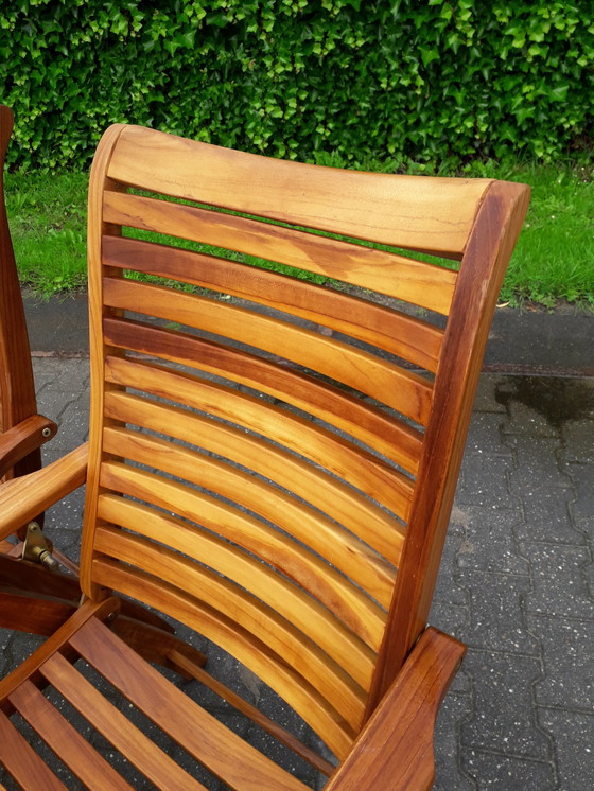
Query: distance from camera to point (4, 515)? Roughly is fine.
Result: 1.39 meters, roughly.
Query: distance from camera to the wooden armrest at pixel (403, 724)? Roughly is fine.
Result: 1.13 meters, roughly.
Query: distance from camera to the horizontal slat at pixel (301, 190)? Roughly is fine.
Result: 1.20 meters, roughly.
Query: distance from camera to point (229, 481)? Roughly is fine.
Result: 1.39 meters, roughly.
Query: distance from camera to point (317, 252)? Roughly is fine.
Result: 1.22 meters, roughly.
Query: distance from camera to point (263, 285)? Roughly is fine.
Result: 1.27 meters, roughly.
